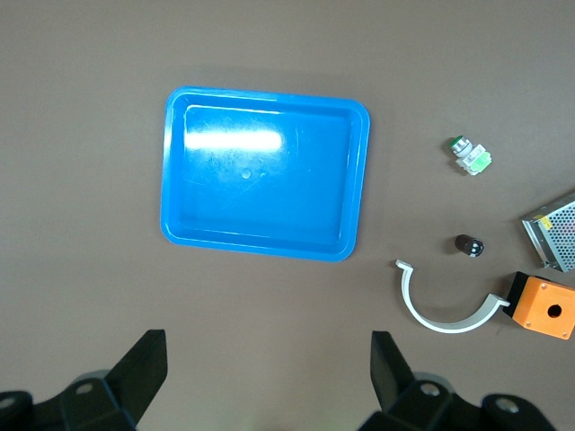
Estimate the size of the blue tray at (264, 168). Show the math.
Actual size ≈ 33.0 cm
Opposite edges: (164, 162), (362, 182)
Size in pixels = √((362 − 164)² + (182 − 162)²) = 199 px
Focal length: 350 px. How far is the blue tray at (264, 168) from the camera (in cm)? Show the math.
Distance = focal length × actual size / size in pixels = 350 × 33.0 / 199 = 58.0 cm
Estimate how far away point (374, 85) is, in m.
0.568
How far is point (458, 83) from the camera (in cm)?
55.8
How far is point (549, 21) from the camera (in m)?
0.536
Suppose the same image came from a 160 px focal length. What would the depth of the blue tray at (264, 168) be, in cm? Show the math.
Distance = focal length × actual size / size in pixels = 160 × 33.0 / 199 = 26.5 cm
